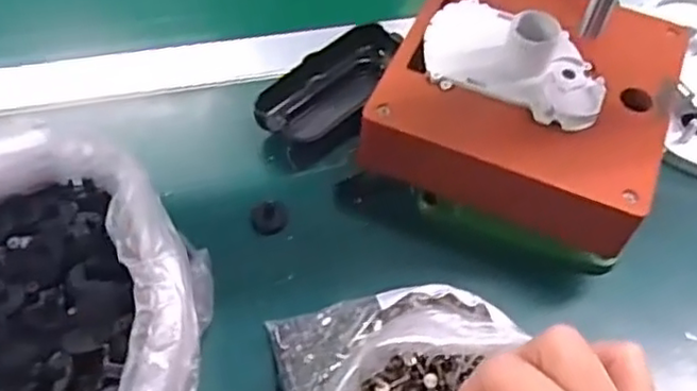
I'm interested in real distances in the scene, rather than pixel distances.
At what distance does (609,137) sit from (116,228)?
0.251 meters

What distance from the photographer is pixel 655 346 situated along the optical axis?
15.03 inches

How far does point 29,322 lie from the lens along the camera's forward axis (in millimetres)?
329

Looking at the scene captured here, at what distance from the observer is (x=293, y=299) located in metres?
0.399

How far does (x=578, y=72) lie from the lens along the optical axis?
15.46 inches

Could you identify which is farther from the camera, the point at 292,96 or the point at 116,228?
the point at 292,96

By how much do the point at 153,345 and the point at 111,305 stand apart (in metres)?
0.048

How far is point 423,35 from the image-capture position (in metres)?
0.399

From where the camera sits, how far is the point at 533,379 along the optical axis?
250 millimetres

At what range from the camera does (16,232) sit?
351 mm

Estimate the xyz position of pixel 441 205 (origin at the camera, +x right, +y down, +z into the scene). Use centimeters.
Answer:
(5.4, 0.6, 41.4)

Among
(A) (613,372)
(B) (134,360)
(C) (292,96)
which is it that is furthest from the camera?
(C) (292,96)

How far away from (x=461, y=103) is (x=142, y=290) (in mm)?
188

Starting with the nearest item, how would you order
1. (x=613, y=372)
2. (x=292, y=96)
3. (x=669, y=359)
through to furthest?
(x=613, y=372), (x=669, y=359), (x=292, y=96)

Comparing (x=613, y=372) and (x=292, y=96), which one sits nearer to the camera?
(x=613, y=372)

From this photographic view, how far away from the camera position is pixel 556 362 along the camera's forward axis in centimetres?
25.1

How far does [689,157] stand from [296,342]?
272mm

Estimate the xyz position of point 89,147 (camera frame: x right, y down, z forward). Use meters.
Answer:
(-0.130, -0.024, 0.358)

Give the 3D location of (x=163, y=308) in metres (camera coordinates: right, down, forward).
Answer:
(-0.081, 0.049, 0.312)

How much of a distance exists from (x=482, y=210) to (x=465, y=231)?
0.016 m

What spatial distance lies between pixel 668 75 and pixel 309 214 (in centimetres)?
21.4

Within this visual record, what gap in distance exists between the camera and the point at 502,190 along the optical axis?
0.399 metres

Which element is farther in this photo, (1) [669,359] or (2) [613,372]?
(1) [669,359]
